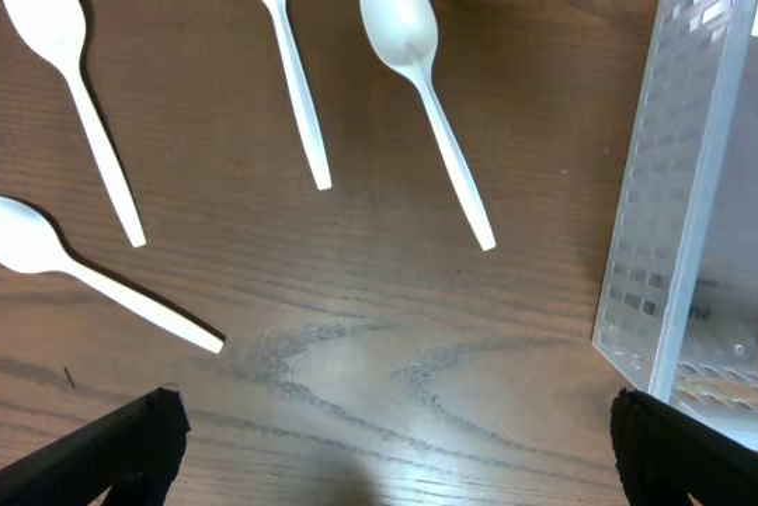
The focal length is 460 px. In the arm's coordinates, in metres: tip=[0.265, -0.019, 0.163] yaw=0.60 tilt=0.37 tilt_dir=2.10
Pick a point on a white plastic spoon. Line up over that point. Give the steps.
White plastic spoon: pixel (11, 229)
Where the gripper would land: (384, 285)
Gap right in the picture ≈ -0.217 m
Gap up in the picture ≈ 0.031 m
Picture right, in the arm's axes = (cos(yaw), sin(yaw)) = (cos(0.60), sin(0.60)) = (0.825, 0.565)
Picture up, in the arm's axes = (-sin(yaw), cos(yaw)) = (-0.565, 0.825)
Move = gap right * picture right + gap up * picture up = -0.217 * (0.825, 0.565) + 0.031 * (-0.565, 0.825) = (-0.197, -0.097) m
Goal = tip + move = (0.265, -0.019) + (-0.197, -0.097) = (0.068, -0.116) m
Distance to move = sqrt((-0.197)^2 + (-0.097)^2) = 0.220 m
Lined up before moving (within 0.02 m)? 0.220 >= 0.02, so no
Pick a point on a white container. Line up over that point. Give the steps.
White container: pixel (716, 331)
Where the gripper would land: (384, 285)
Gap right in the picture ≈ 0.201 m
Gap up in the picture ≈ -0.027 m
Picture right, in the arm's axes = (cos(yaw), sin(yaw)) = (cos(0.60), sin(0.60)) = (0.825, 0.565)
Picture up, in the arm's axes = (-sin(yaw), cos(yaw)) = (-0.565, 0.825)
Move = gap right * picture right + gap up * picture up = 0.201 * (0.825, 0.565) + (-0.027) * (-0.565, 0.825) = (0.181, 0.091) m
Goal = tip + move = (0.265, -0.019) + (0.181, 0.091) = (0.446, 0.072) m
Distance to move = sqrt(0.181^2 + 0.091^2) = 0.203 m
Lined up before moving (within 0.02 m)? 0.203 >= 0.02, so no
